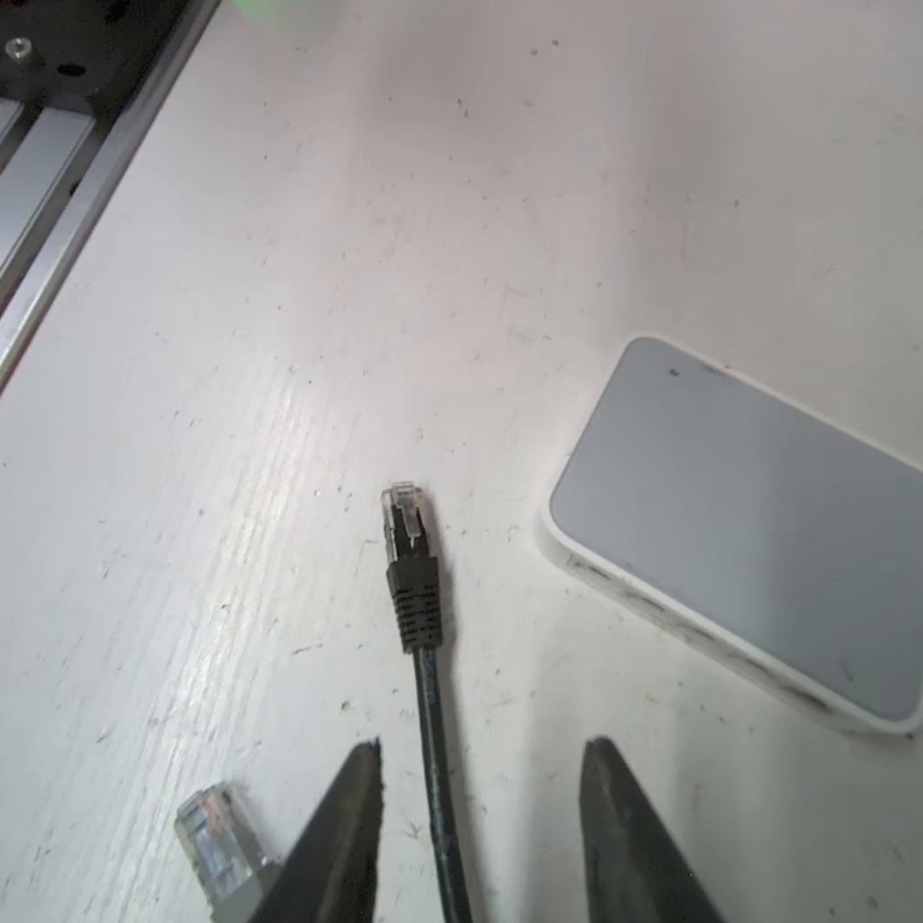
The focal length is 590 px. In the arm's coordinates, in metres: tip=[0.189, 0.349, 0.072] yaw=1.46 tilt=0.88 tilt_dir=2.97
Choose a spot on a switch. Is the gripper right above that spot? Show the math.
Switch: at (758, 524)
Going straight down, the gripper lands at: (461, 745)
Error right in the image ≈ 0.078 m
Error up in the image ≈ 0.050 m
Image right, in the arm's axes = (cos(yaw), sin(yaw)) = (cos(1.46), sin(1.46)) = (0.111, 0.994)
Image up, in the arm's axes = (-sin(yaw), cos(yaw)) = (-0.994, 0.111)
Move = error right × image right + error up × image up = 0.078 × (0.111, 0.994) + 0.050 × (-0.994, 0.111) = (-0.041, 0.083) m
Goal = tip + move = (0.189, 0.349) + (-0.041, 0.083) = (0.148, 0.432) m
Length of the move = √((-0.041)² + 0.083²) = 0.093 m
Lined up (within 0.02 m)? 0.093 ≥ 0.02, so no
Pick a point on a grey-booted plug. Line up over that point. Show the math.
Grey-booted plug: at (214, 844)
Going straight down, the gripper lands at: (461, 745)
Error right in the image ≈ -0.058 m
Error up in the image ≈ -0.019 m
Image right, in the arm's axes = (cos(yaw), sin(yaw)) = (cos(1.46), sin(1.46)) = (0.111, 0.994)
Image up, in the arm's axes = (-sin(yaw), cos(yaw)) = (-0.994, 0.111)
Move = error right × image right + error up × image up = -0.058 × (0.111, 0.994) + (-0.019) × (-0.994, 0.111) = (0.012, -0.060) m
Goal = tip + move = (0.189, 0.349) + (0.012, -0.060) = (0.201, 0.289) m
Length of the move = √(0.012² + (-0.060)²) = 0.061 m
Lined up before moving (within 0.02 m)? 0.061 ≥ 0.02, so no
